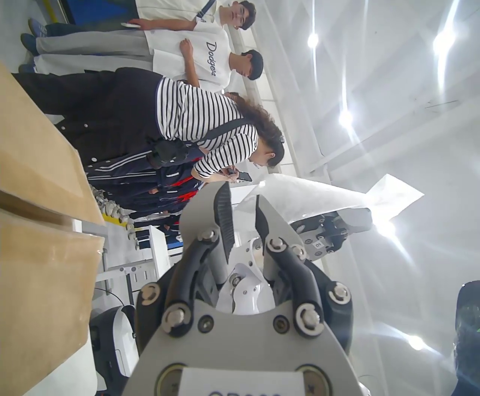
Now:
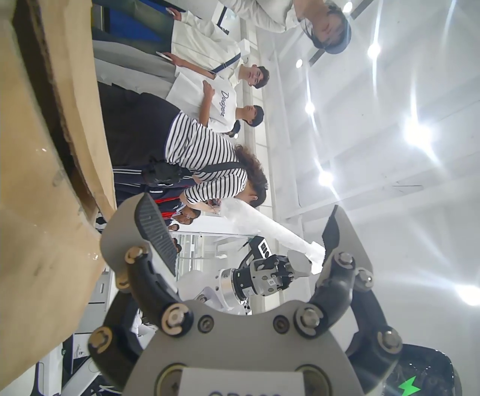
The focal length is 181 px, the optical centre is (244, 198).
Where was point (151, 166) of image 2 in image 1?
[152, 148]
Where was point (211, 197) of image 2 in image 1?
[224, 165]
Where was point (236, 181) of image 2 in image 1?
[246, 140]
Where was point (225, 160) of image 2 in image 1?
[227, 120]
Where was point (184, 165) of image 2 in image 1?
[185, 138]
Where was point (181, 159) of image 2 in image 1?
[179, 131]
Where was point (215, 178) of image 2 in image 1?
[222, 143]
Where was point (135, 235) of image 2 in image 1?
moved
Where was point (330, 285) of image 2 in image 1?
on the gripper
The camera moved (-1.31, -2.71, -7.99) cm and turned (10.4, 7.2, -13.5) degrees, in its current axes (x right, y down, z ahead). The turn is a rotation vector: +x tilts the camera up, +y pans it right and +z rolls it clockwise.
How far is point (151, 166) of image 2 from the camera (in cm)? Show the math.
In image 1: (152, 148)
Lens distortion: small
Corrected for the turn = (152, 148) rotated by (-10.4, -7.2, 13.5) degrees = (138, 157)
Disparity in x = 138 - 151 = -13 px
Pixels from centre = 138 - 244 = -106 px
Depth = (focal length * move right - pixels from centre * move ahead) / disparity = (181 * (-1.31) - (-106) * (-7.99)) / (-13) = (-237.11 - 846.94) / (-13) = -1084.05 / (-13) = 83.4 cm
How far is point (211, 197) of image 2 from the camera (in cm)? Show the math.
In image 1: (224, 165)
Lens distortion: small
Corrected for the turn = (224, 165) rotated by (-10.4, -7.2, 13.5) degrees = (206, 191)
Disparity in y = 191 - 197 = -6 px, too small to triangulate
Depth ~ 88.0 cm
